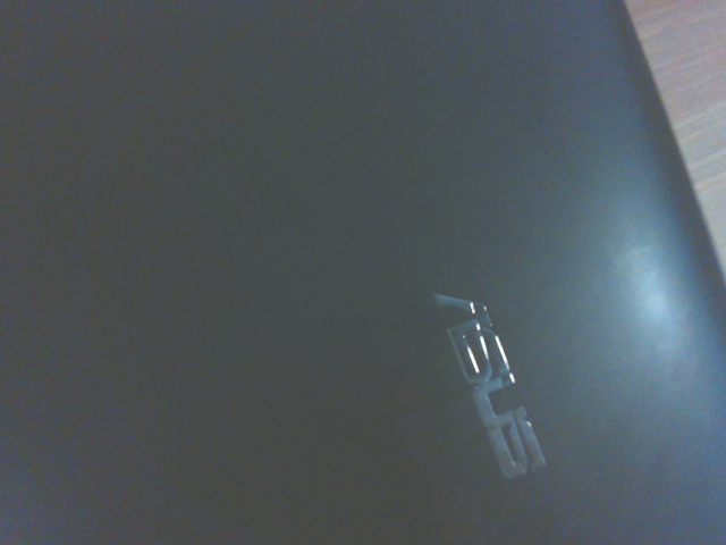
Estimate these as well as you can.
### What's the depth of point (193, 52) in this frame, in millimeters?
202 mm

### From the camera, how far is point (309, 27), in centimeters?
20.5 cm

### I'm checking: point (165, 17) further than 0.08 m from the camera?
yes

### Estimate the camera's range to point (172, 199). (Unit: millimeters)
199 mm

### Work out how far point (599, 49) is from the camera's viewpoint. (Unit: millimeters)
209 mm

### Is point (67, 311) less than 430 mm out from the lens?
yes

